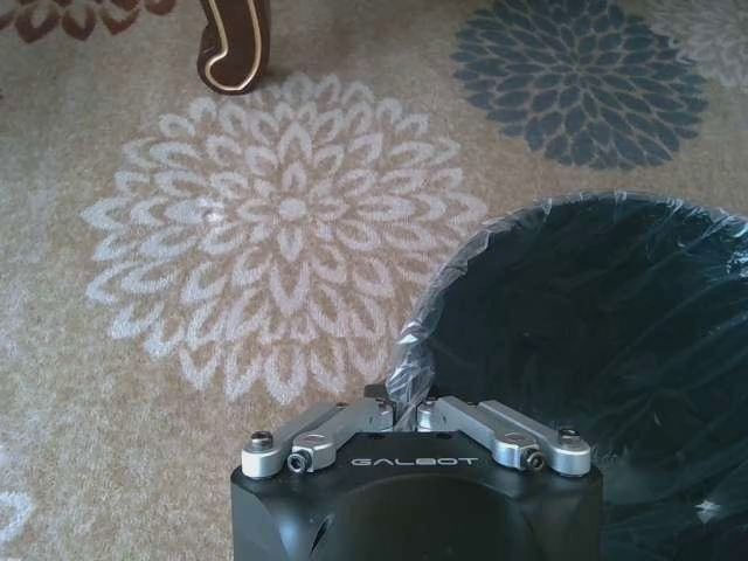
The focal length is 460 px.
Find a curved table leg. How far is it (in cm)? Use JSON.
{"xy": [235, 46], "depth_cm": 54.7}
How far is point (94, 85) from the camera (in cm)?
59.7
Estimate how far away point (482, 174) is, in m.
0.577
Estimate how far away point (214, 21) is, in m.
0.523
